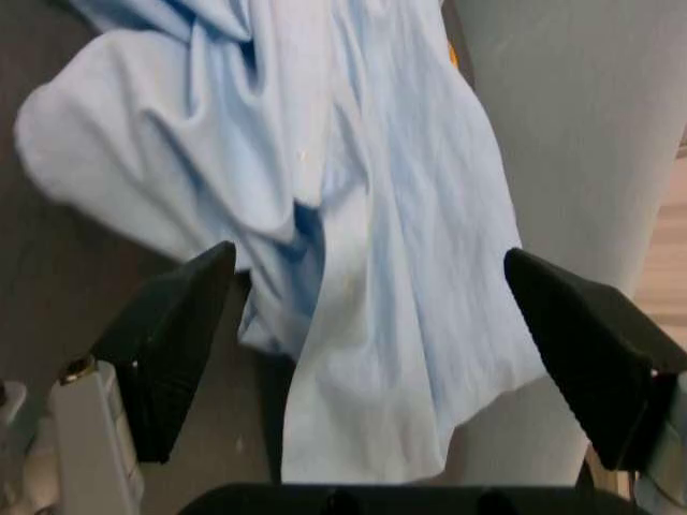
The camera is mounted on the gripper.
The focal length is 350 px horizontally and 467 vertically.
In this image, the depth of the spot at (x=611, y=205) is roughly 0.407 meters.
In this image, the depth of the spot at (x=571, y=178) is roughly 0.447 meters.
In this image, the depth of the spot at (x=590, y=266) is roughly 0.403 meters.
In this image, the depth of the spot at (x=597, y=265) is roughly 0.398 meters.
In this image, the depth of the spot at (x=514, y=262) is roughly 0.120 meters.
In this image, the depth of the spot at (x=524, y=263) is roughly 0.116 meters.
